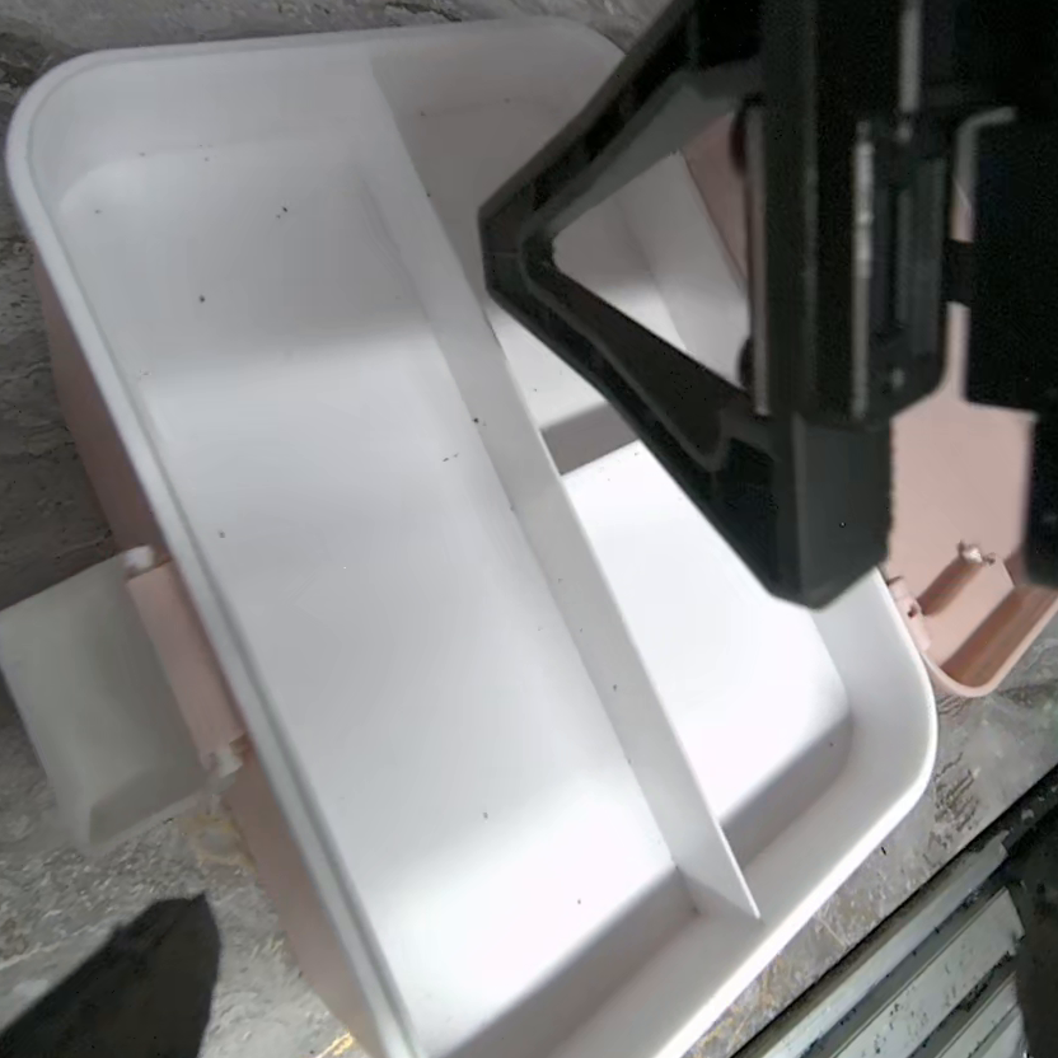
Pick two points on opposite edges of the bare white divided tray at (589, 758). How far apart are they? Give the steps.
Actual size ≈ 22.7 cm
Edges: (311, 37), (705, 1029)
Size in the image = √((705 − 311)² + (1029 − 37)²) = 1067 px
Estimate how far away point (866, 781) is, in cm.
23.8
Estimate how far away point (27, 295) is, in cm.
26.5
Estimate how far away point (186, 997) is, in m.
0.092
